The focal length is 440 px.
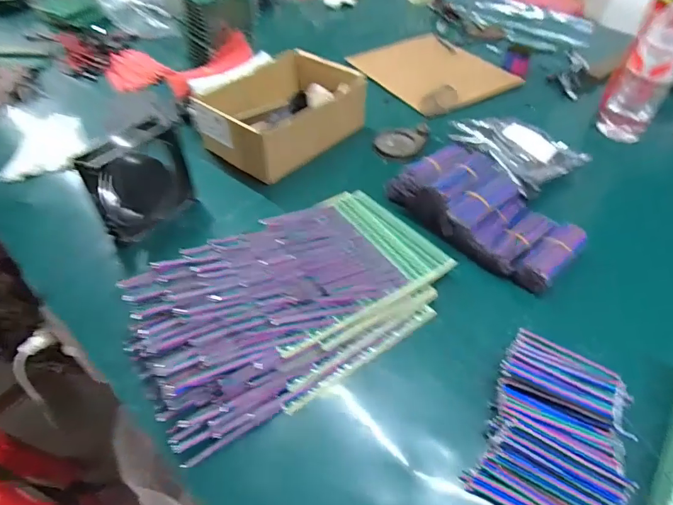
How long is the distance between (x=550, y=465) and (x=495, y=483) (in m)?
0.05

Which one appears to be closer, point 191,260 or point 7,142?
point 191,260

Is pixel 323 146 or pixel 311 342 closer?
pixel 311 342

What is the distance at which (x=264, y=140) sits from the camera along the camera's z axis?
578 mm

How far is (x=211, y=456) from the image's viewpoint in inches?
14.98

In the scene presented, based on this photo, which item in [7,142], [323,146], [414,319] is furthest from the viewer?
[7,142]

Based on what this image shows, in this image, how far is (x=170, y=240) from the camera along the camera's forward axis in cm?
57.1

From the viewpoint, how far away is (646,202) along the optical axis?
705 mm

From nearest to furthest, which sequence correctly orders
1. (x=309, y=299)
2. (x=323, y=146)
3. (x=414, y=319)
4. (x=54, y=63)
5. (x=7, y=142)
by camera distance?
(x=309, y=299) → (x=414, y=319) → (x=323, y=146) → (x=7, y=142) → (x=54, y=63)

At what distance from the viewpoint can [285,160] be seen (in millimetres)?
608

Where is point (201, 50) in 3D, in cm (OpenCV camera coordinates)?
(-24.1, -36.2, 78.2)

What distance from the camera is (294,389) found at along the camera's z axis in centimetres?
42.1

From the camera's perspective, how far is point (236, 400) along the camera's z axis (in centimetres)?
38.9

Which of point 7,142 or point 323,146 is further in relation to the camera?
point 7,142

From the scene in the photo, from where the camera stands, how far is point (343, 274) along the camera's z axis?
1.536 feet

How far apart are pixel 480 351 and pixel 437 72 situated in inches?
24.46

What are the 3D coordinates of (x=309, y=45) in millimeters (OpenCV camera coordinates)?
(-74, -562, 1185)

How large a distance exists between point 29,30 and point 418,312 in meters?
1.08

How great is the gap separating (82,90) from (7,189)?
29.0 centimetres

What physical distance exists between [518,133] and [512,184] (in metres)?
0.15

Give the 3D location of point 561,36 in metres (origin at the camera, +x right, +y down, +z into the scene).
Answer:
(0.468, -0.449, 0.911)

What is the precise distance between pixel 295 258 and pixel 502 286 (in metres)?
0.25

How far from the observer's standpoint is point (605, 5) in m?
1.78
